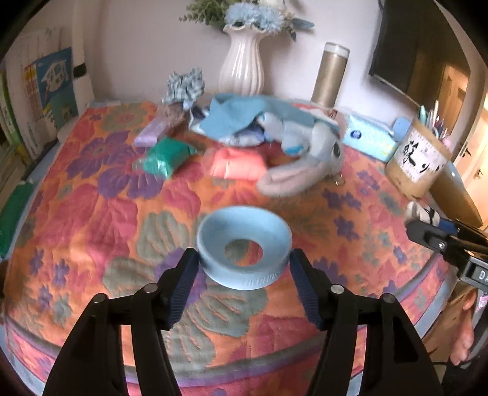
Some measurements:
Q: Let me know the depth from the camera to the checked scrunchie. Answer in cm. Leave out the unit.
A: 16.4
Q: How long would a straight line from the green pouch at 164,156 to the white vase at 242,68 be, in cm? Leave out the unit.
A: 23.1
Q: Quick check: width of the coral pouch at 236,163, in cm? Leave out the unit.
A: 3.5
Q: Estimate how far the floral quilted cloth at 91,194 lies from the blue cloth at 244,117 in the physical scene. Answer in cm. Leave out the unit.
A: 18.4
